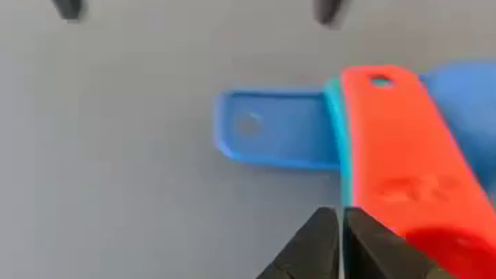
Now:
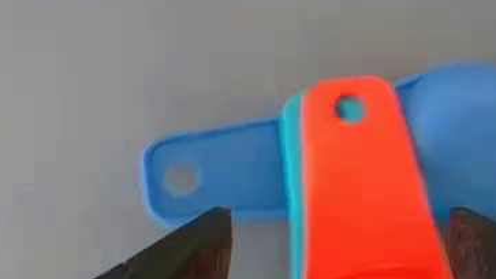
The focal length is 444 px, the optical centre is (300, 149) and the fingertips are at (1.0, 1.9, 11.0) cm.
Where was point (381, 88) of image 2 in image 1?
[407, 73]
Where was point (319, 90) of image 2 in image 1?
[356, 71]
